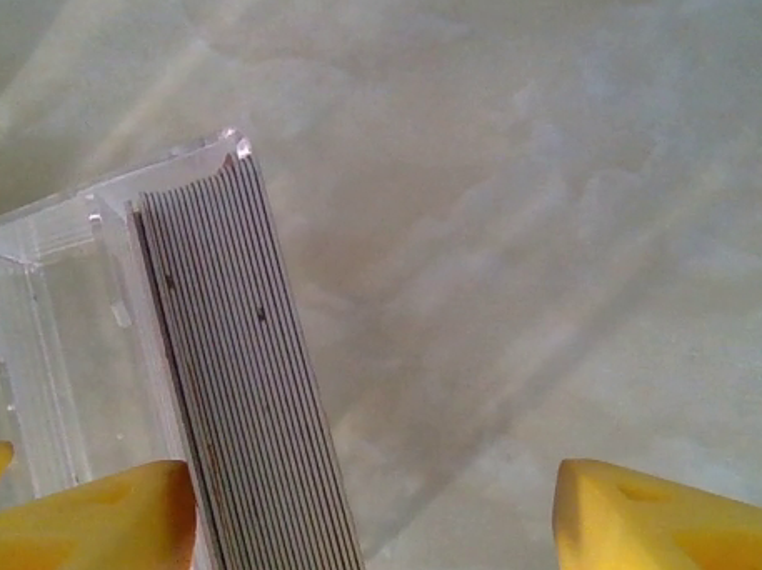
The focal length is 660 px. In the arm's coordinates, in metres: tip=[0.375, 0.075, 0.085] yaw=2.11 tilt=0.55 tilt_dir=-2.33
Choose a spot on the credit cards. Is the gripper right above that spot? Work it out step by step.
Credit cards: at (257, 407)
Where the gripper would land: (422, 408)
Offset right in the picture ≈ -0.017 m
Offset up in the picture ≈ 0.012 m
Picture right, in the arm's axes = (cos(yaw), sin(yaw)) = (cos(2.11), sin(2.11)) = (-0.513, 0.858)
Picture up, in the arm's axes = (-sin(yaw), cos(yaw)) = (-0.858, -0.513)
Move = offset right * picture right + offset up * picture up = -0.017 * (-0.513, 0.858) + 0.012 * (-0.858, -0.513) = (-0.002, -0.021) m
Goal = tip + move = (0.375, 0.075) + (-0.002, -0.021) = (0.373, 0.054) m
Length of the move = sqrt((-0.002)^2 + (-0.021)^2) = 0.021 m
Lined up (within 0.02 m)? 0.021 >= 0.02, so no
